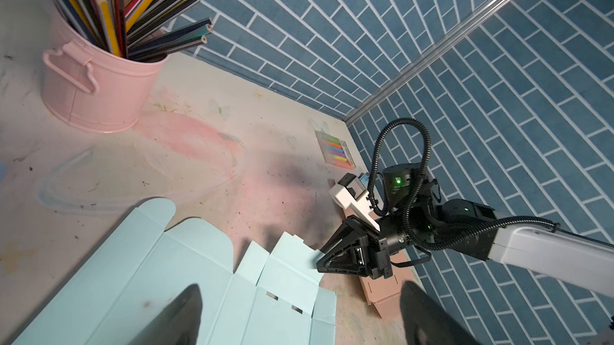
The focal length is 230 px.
### If the end effector travels 32 cm straight along where it's pointed, does it stop short of the pink metal pencil bucket near (96,88)?
no

### In order to align with the pink metal pencil bucket near (96,88), should the arm translate left or right?
left

